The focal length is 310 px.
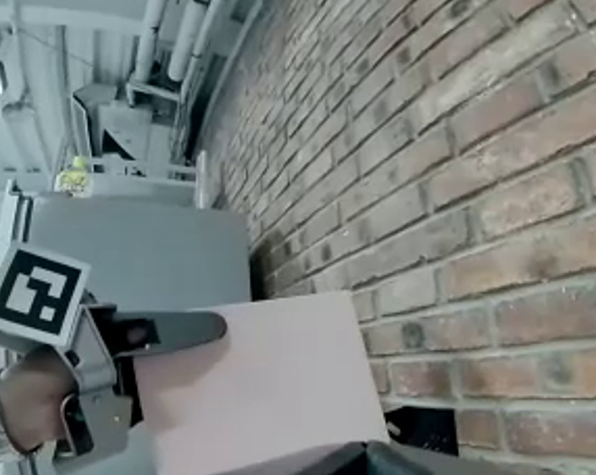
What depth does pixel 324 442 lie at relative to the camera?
25.8cm

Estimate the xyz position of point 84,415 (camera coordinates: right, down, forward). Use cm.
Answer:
(-16.0, 11.9, 19.1)

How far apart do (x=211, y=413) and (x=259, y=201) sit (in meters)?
0.74

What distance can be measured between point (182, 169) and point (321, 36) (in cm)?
87.3

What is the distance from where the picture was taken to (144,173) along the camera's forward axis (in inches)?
54.07

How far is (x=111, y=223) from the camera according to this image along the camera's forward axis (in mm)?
660

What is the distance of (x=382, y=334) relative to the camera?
1.421 ft

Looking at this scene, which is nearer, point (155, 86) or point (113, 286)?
point (113, 286)

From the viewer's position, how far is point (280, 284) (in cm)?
77.2

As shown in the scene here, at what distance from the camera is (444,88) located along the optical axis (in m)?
0.37

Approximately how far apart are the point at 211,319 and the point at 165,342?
4.8cm

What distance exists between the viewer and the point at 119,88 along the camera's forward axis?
1.95 meters

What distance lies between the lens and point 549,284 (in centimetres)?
23.2

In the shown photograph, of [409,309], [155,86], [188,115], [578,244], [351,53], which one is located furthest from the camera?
[188,115]

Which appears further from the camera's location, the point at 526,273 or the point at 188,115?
the point at 188,115

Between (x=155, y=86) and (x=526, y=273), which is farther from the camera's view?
(x=155, y=86)

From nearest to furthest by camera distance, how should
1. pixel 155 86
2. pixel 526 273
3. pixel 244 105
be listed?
pixel 526 273 → pixel 244 105 → pixel 155 86

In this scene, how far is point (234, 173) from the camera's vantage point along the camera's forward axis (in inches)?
48.22

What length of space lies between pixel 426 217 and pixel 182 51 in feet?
4.90

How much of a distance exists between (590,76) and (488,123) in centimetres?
12.0

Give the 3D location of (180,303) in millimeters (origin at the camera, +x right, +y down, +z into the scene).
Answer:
(-257, 135, 671)

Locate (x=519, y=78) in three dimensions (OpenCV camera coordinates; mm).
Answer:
(228, -185, 278)

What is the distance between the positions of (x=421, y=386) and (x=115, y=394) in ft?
1.12
